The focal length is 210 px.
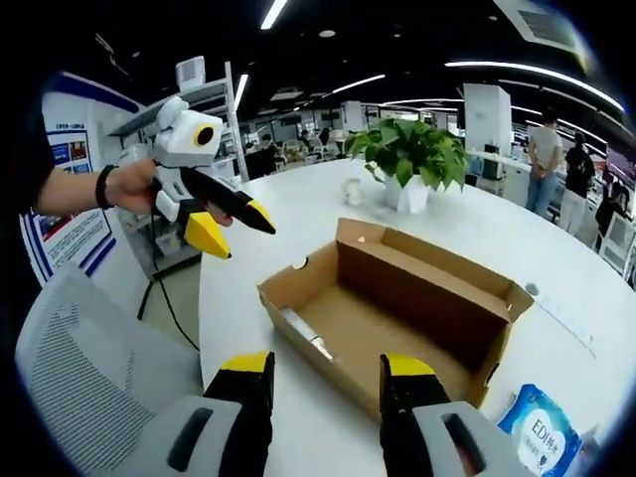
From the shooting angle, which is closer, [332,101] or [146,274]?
[146,274]

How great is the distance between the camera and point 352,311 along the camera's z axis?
331 millimetres

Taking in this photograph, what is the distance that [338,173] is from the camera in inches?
47.35

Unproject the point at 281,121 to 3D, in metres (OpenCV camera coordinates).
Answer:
(-1.342, -4.014, 5.262)

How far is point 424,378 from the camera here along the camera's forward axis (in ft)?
0.236

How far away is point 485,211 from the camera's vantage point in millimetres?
600

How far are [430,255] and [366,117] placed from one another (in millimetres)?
6619

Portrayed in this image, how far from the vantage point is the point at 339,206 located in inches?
28.65

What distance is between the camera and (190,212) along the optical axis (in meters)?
0.149

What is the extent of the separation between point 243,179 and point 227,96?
3.240 ft

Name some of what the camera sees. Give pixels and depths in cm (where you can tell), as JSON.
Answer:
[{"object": "open box", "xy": [393, 303], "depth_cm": 30.9}, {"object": "blue pack", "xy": [542, 429]}]

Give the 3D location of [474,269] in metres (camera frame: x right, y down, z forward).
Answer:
(0.271, 0.025, 0.318)

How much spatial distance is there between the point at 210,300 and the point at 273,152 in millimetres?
2692

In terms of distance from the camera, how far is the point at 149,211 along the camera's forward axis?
0.653ft

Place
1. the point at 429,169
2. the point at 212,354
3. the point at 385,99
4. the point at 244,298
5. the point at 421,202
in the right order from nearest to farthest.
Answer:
the point at 212,354 < the point at 244,298 < the point at 429,169 < the point at 421,202 < the point at 385,99

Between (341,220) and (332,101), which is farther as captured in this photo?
(332,101)

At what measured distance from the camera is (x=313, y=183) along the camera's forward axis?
1.054 m

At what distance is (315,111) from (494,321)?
22.243 feet
